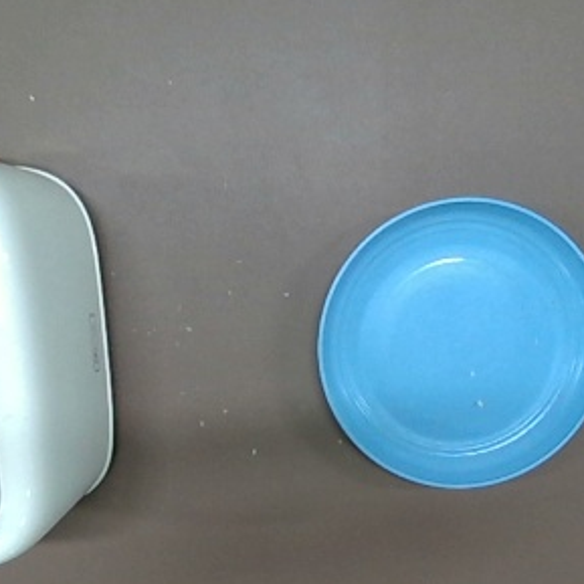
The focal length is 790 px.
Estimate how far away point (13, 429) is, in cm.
40.3
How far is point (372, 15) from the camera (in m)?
0.512
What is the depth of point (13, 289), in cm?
39.5
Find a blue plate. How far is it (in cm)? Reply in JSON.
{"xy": [465, 340], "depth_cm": 54.7}
